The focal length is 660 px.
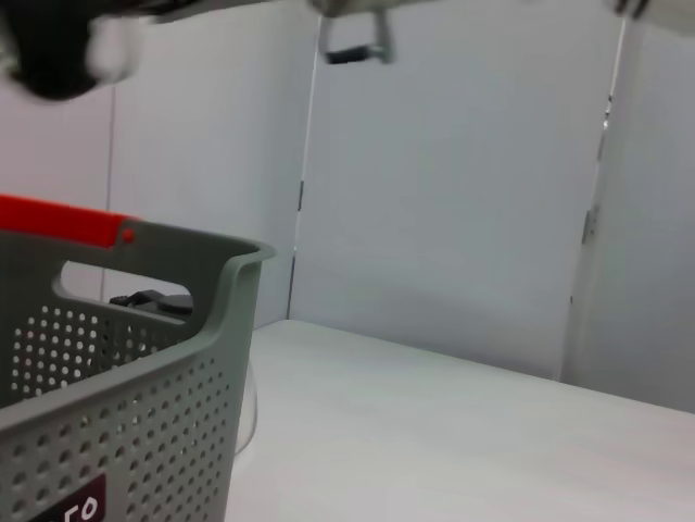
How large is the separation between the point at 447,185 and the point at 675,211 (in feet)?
0.93

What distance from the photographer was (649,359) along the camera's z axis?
857mm

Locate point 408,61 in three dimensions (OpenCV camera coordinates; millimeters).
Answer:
(92, -276, 898)

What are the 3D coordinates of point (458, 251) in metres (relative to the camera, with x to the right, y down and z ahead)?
(0.163, -0.019, 0.912)

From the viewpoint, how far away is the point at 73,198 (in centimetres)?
57.9

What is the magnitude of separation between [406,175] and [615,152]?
26.6cm

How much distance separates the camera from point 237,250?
0.41 meters

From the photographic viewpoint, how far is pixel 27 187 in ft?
1.75

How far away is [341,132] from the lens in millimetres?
943

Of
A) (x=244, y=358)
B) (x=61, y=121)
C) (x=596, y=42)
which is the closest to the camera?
(x=244, y=358)

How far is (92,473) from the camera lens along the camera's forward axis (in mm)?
263

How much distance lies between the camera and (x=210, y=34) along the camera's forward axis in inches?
28.21

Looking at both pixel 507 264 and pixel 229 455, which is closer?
pixel 229 455

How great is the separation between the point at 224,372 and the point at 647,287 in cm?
66.9

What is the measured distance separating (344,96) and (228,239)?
22.62 inches

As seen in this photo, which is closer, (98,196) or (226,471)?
(226,471)

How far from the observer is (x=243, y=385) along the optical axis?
0.39 metres

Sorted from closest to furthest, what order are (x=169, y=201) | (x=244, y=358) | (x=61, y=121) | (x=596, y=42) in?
(x=244, y=358) → (x=61, y=121) → (x=169, y=201) → (x=596, y=42)

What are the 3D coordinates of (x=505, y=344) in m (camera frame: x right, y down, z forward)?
(0.226, 0.108, 0.908)

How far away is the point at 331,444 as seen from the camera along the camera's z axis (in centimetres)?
59.3

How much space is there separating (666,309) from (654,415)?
0.15 meters

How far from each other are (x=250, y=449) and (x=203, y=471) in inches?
8.55
